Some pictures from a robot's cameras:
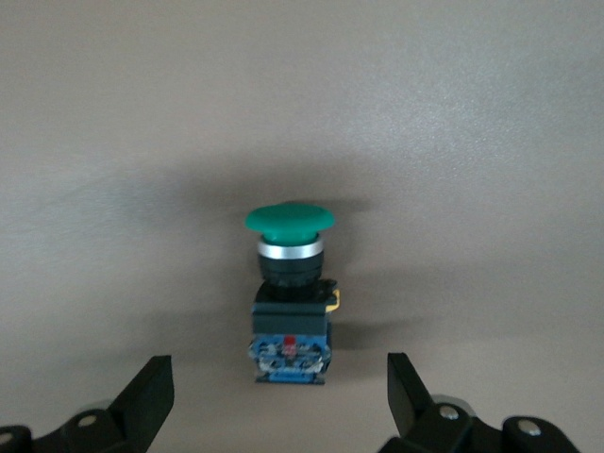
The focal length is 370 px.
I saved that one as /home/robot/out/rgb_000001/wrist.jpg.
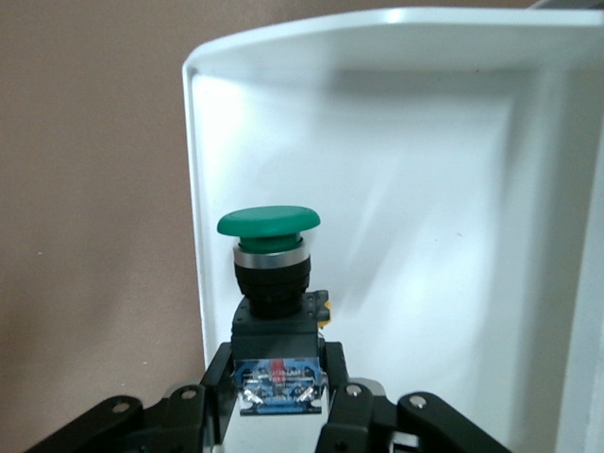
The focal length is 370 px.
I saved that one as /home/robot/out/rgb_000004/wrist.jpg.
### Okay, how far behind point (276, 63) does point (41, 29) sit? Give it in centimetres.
6.5 cm

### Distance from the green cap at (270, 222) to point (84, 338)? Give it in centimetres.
21.4 cm

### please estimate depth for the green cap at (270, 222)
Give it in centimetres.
13.2 cm

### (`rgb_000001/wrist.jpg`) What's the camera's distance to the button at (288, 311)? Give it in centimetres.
15.5 cm

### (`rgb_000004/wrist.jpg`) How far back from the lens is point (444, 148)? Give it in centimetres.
17.8 cm

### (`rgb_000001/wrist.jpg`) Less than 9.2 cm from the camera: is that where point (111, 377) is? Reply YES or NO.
NO

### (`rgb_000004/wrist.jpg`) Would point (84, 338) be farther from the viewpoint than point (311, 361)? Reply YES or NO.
YES

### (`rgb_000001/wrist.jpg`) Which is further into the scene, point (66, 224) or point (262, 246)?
point (66, 224)

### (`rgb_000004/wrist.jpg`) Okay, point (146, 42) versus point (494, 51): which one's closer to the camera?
point (494, 51)

